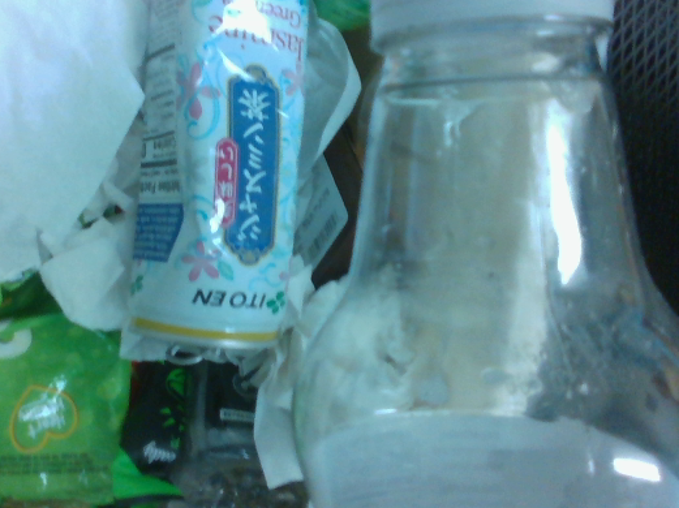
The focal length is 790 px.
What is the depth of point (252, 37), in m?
0.291
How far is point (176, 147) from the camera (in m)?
0.296
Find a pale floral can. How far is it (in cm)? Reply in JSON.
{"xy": [228, 22], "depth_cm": 28.8}
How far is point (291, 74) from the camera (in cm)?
30.2
